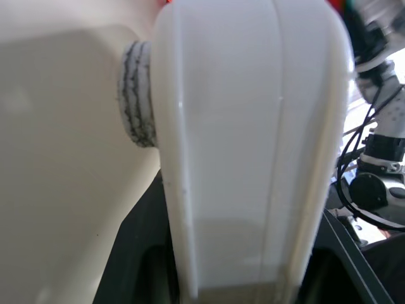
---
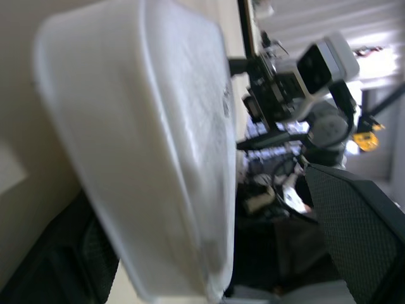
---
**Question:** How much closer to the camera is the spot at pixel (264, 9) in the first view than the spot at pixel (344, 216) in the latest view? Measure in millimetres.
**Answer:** 21mm

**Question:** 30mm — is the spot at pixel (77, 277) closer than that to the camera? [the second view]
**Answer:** no

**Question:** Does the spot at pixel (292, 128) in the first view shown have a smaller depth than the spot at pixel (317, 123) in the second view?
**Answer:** yes

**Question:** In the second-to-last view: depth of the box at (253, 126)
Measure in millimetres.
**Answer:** about 53mm

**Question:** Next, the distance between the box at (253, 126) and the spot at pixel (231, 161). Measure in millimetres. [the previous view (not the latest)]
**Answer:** about 9mm

